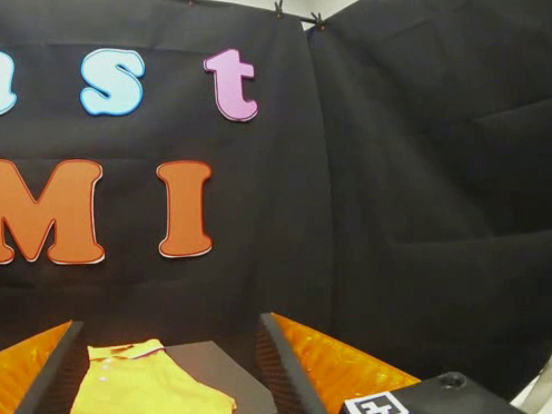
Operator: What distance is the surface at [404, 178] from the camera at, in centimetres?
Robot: Maybe 127.3 centimetres.
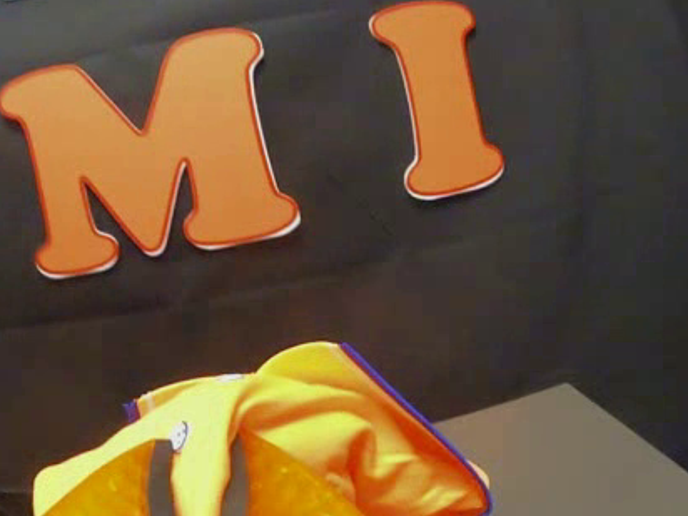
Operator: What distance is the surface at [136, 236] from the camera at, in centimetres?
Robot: Maybe 79.0 centimetres.
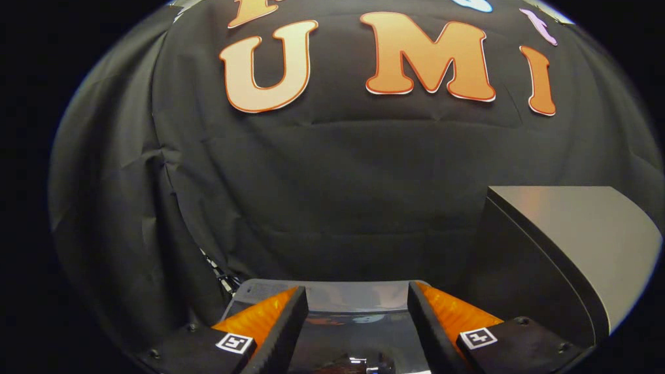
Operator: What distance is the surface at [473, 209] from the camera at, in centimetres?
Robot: Maybe 57.4 centimetres.
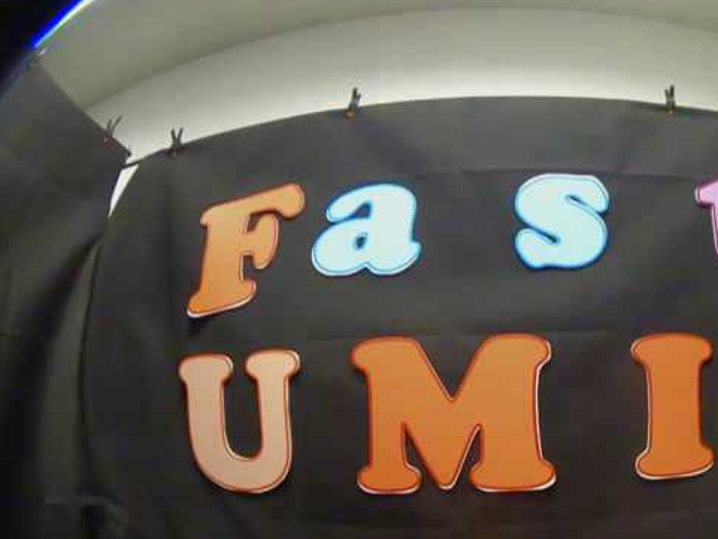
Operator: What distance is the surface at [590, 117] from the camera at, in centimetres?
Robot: Maybe 130.8 centimetres.
